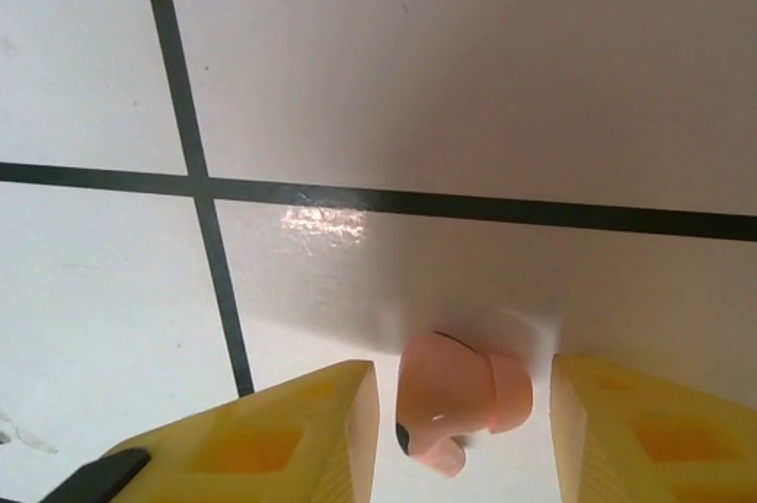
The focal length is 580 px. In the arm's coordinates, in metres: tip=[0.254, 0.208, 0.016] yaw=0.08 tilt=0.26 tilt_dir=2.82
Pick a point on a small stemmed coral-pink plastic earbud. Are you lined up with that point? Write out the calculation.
Small stemmed coral-pink plastic earbud: at (457, 391)
Spot straight below the gripper: (462, 388)
Gap right in the picture ~ 0.000 m
Gap up in the picture ~ 0.002 m
Picture right, in the arm's axes = (cos(yaw), sin(yaw)) = (cos(0.08), sin(0.08)) = (0.997, 0.080)
Picture up, in the arm's axes = (-sin(yaw), cos(yaw)) = (-0.080, 0.997)
Move = gap right * picture right + gap up * picture up = 0.000 * (0.997, 0.080) + 0.002 * (-0.080, 0.997) = (0.000, 0.002) m
Goal = tip + move = (0.254, 0.208) + (0.000, 0.002) = (0.254, 0.210) m
Distance to move = sqrt(0.000**2 + 0.002**2) = 0.002 m
Lined up (within 0.02 m)? 0.002 < 0.02, so yes
